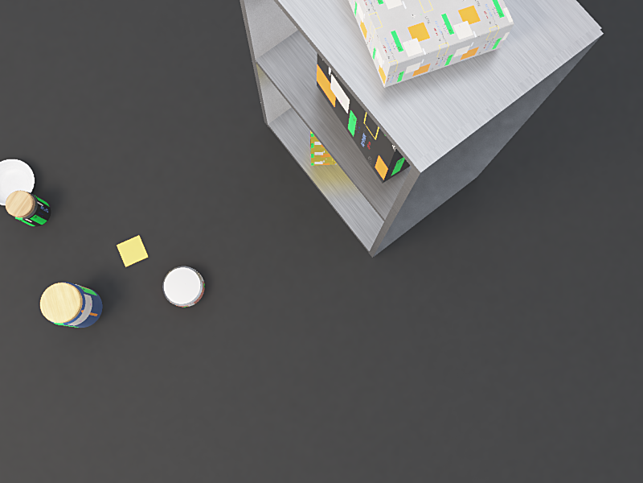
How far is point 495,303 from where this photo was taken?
138.0 centimetres

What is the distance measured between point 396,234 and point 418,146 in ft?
1.764

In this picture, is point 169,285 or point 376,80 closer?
point 376,80

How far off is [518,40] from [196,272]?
2.680 ft

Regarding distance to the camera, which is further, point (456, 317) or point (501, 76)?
point (456, 317)

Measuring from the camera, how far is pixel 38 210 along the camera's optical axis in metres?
1.341

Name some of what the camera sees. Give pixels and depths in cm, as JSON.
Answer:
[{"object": "can", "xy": [183, 286], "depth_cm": 134.3}, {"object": "bowl", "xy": [14, 178], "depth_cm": 141.5}, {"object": "jar", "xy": [71, 305], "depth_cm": 124.0}, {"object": "tile", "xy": [132, 250], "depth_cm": 138.9}]

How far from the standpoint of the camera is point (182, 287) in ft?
4.405

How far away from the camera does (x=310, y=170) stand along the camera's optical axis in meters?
1.416

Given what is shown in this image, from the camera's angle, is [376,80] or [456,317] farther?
[456,317]

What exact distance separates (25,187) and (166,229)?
330 mm

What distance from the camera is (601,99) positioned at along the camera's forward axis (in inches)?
57.94

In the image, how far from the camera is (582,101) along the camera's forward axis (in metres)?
1.470

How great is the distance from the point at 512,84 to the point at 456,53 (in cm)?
8.5

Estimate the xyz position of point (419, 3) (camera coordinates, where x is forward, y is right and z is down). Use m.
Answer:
(0.746, 0.116, -0.279)

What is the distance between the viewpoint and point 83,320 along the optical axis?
128.8 cm

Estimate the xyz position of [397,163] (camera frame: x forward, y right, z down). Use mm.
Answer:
(1015, 121, -124)

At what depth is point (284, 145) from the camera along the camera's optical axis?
1432mm
